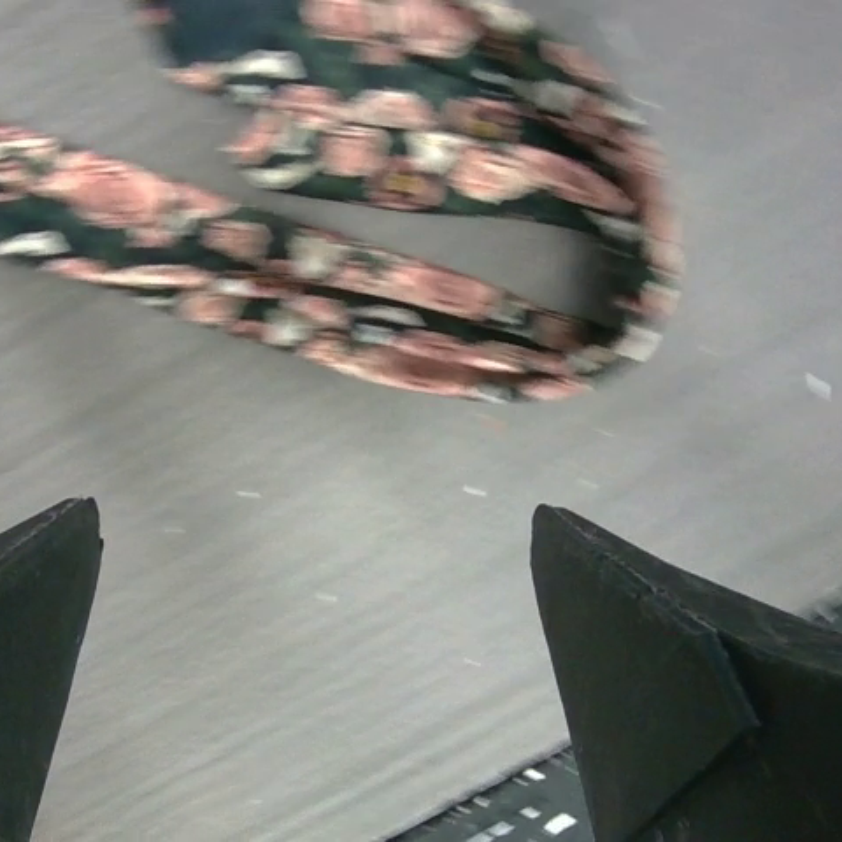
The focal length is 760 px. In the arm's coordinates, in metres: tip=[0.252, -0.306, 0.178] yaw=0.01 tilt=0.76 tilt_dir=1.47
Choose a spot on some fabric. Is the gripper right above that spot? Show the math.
Fabric: pixel (437, 113)
Spot straight below the gripper: (277, 423)
Offset right in the image: about 0.060 m
Offset up in the image: about 0.119 m
Image right, in the arm's axes = (cos(yaw), sin(yaw)) = (cos(0.01), sin(0.01)) = (1.000, 0.010)
Image up, in the arm's axes = (-sin(yaw), cos(yaw)) = (-0.010, 1.000)
Move = offset right * image right + offset up * image up = 0.060 * (1.000, 0.010) + 0.119 * (-0.010, 1.000) = (0.059, 0.120) m
New position = tip + move = (0.252, -0.306) + (0.059, 0.120) = (0.311, -0.186) m
Length of the move = sqrt(0.059^2 + 0.120^2) = 0.134 m
Lined up (within 0.02 m)? 0.134 >= 0.02, so no
